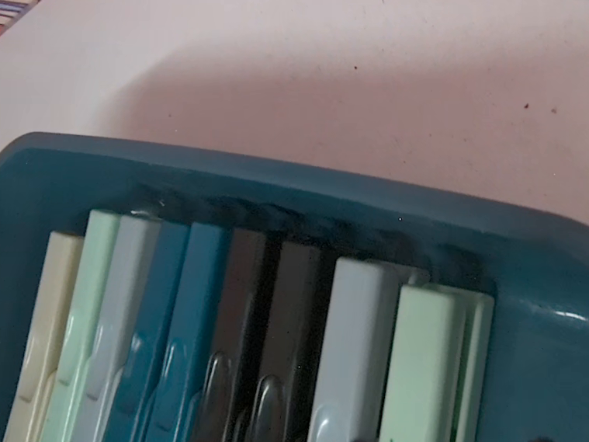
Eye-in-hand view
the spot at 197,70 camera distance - 0.341 m
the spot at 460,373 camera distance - 0.180 m
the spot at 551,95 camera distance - 0.183 m
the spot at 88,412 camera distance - 0.297 m
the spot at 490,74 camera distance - 0.202 m
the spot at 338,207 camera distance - 0.177 m
